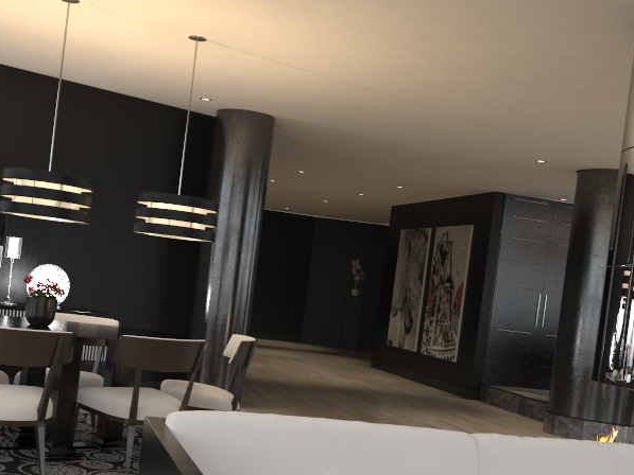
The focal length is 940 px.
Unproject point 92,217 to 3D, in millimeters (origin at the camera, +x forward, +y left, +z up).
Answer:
(8417, 2014, 174)

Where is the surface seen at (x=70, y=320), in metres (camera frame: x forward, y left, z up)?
(6.54, 1.74, -0.59)

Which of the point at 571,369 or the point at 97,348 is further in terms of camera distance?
the point at 571,369

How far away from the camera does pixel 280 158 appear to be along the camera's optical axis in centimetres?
1164

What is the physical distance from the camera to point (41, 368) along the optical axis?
230 inches

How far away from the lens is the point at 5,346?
4721mm

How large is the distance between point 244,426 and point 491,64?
3977 millimetres

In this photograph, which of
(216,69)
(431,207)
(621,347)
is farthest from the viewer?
(431,207)

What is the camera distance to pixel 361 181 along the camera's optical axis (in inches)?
513

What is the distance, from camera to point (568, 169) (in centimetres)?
982

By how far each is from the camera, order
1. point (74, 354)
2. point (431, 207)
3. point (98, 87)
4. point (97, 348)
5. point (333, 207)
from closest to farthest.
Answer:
point (74, 354), point (97, 348), point (98, 87), point (431, 207), point (333, 207)

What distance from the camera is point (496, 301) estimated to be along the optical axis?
1226cm

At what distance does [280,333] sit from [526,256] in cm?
849

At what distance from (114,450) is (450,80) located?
11.1 feet

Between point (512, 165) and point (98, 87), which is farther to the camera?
point (512, 165)

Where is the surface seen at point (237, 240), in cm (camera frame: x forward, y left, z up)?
(859, 73, -3)

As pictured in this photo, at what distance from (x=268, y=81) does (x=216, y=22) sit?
4.92ft

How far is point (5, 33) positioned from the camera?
677 centimetres

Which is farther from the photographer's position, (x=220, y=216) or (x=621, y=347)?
(x=220, y=216)

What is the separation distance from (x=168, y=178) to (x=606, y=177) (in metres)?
4.35

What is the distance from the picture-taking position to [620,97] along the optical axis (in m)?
6.51

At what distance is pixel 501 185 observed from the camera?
11.6 meters

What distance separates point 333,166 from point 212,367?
4.09 meters
